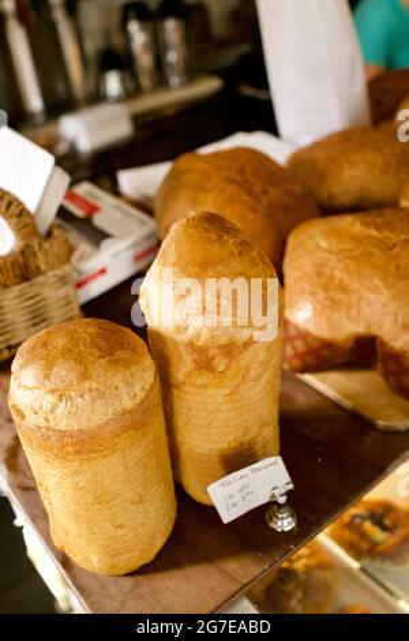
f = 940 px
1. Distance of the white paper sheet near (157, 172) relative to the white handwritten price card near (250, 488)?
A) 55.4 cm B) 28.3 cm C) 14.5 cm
A) 55.4 cm
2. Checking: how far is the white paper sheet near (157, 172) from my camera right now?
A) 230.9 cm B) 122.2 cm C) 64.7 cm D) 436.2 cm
B) 122.2 cm
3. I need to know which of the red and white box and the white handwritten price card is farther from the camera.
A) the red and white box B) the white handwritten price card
A) the red and white box
